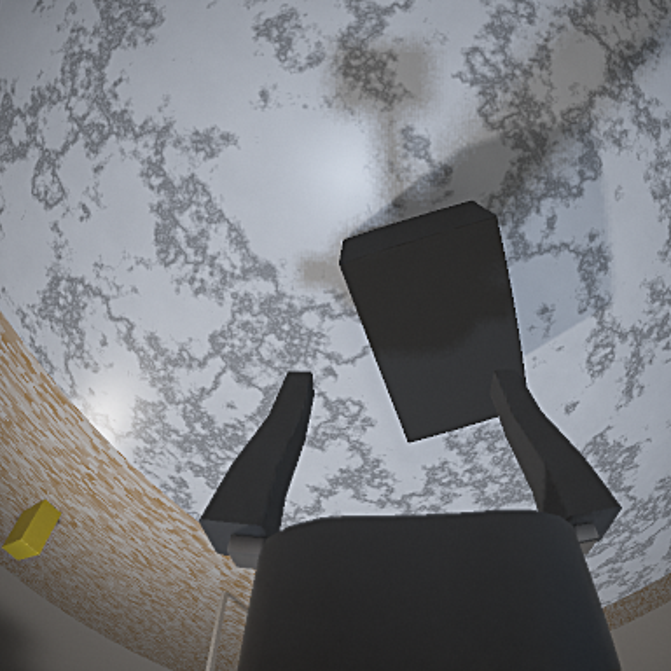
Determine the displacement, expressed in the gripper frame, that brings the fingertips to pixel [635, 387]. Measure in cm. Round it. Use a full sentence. Relative to the jaws and in their own frame, pixel [635, 387] is 23 centimetres to the right, 11 centimetres down and 13 centimetres forward.
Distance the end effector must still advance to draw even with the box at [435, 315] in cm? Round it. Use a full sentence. Along the gripper's pointing direction, the box lies ahead of the fingertips by 7 centimetres.
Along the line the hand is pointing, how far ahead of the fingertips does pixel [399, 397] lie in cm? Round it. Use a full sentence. Along the gripper's pointing direction, pixel [399, 397] lies ahead of the fingertips by 7 centimetres.
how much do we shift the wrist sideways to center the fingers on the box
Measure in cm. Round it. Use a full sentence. I need to move sideways to line up with the box, and the move is 2 centimetres to the right.
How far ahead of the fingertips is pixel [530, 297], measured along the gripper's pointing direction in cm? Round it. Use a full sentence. Projected onto the approach axis, the distance from the fingertips to pixel [530, 297] comes to 13 centimetres.
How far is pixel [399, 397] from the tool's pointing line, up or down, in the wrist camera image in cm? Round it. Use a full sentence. On the wrist cam picture, pixel [399, 397] is away from where the fingers aim, vertically, by 6 centimetres down.
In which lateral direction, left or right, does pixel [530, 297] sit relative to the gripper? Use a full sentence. To line up with pixel [530, 297], the gripper must shift right.
